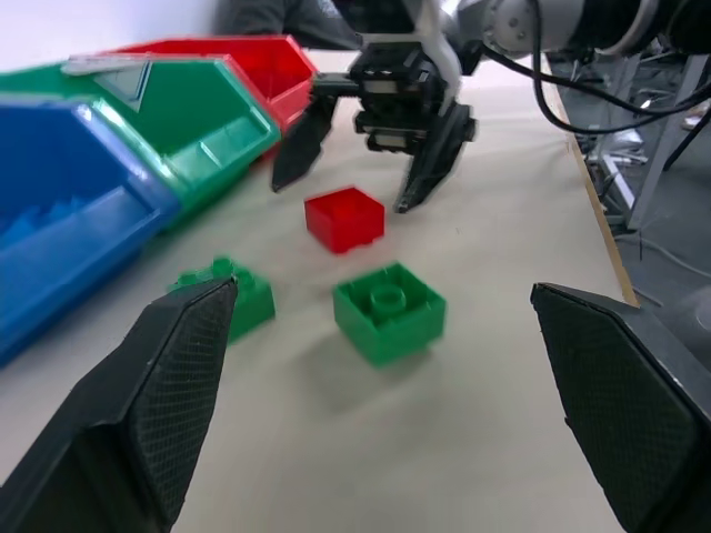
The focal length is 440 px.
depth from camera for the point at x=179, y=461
6.9 cm.
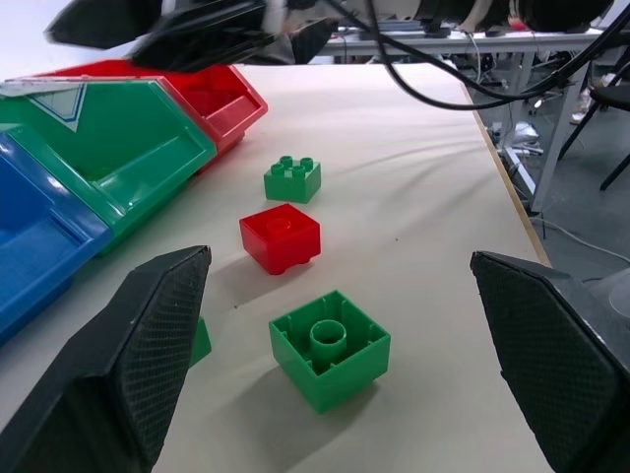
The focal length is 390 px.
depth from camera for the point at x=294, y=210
21.7 cm.
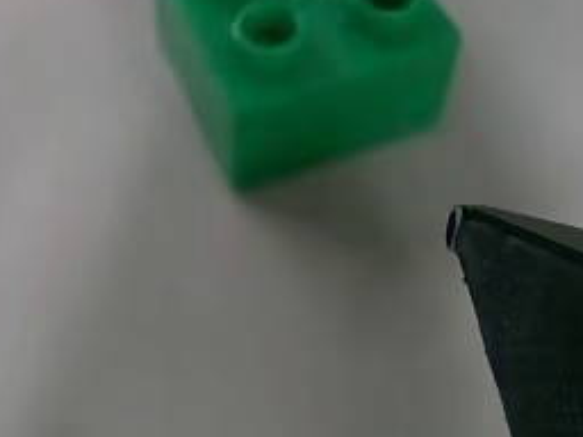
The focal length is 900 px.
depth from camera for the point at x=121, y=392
11.7 cm.
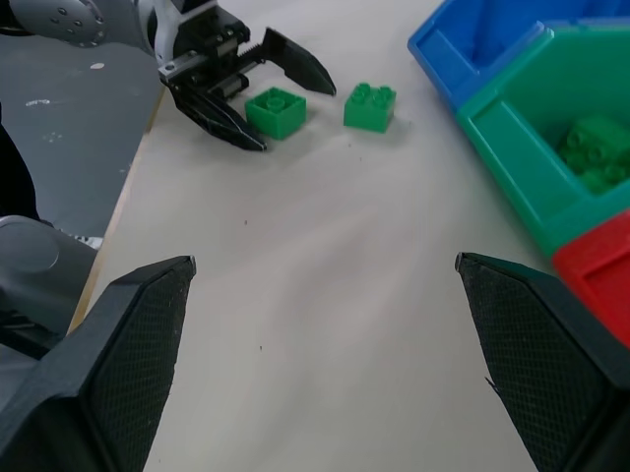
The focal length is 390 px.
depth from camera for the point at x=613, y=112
25.6 cm.
